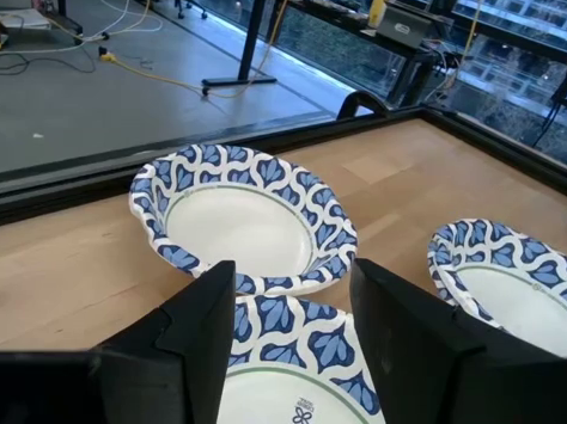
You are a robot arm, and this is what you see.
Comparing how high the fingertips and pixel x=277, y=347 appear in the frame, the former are higher.
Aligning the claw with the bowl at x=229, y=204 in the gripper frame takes 4 centimeters to the left and 6 centimeters down.
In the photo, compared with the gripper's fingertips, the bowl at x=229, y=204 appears higher.
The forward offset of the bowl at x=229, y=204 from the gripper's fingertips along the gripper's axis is 25 centimeters.
